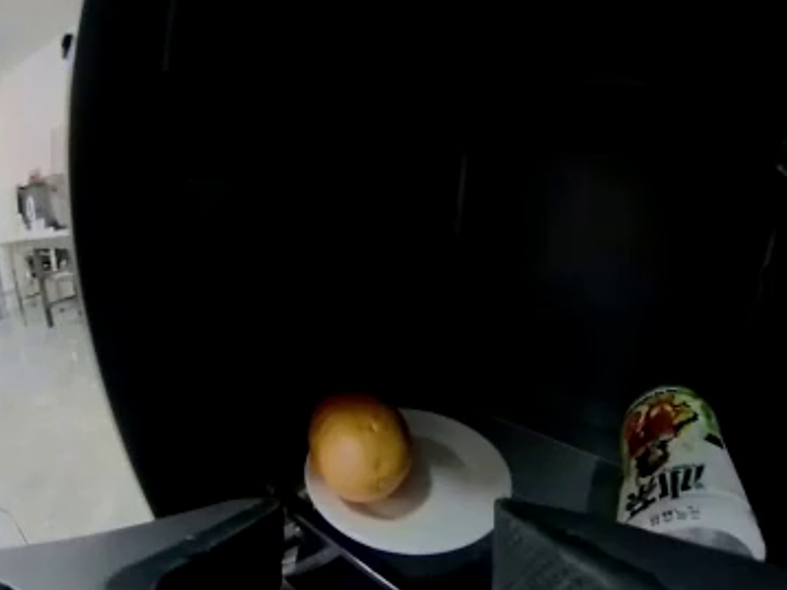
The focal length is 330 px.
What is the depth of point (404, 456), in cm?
19.9
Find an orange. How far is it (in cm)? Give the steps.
Location: (358, 448)
Edges: (360, 395), (360, 507)
Size in the image = 507 - 395 = 112 px
Real size: about 7.0 cm
Depth = focal length * real size / size in the image = 330 * 7.0 / 112 = 20.6 cm
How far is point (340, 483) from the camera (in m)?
0.188
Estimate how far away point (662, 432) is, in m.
0.187
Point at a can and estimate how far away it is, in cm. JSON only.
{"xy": [684, 465], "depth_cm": 14.7}
